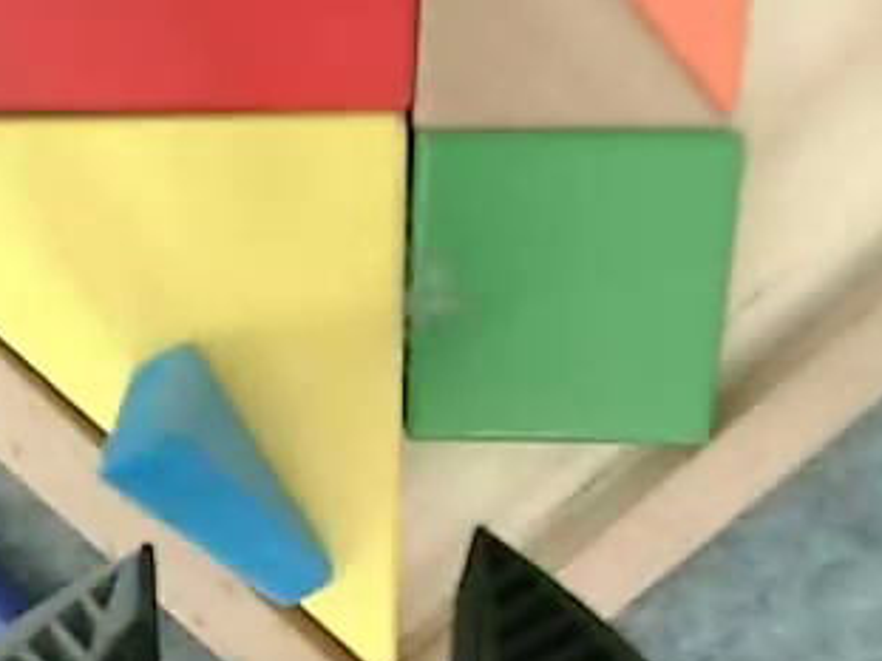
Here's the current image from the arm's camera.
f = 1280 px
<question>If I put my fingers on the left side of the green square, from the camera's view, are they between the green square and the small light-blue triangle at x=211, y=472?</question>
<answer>Yes</answer>
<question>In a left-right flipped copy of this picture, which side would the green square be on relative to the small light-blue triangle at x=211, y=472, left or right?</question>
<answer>Left</answer>
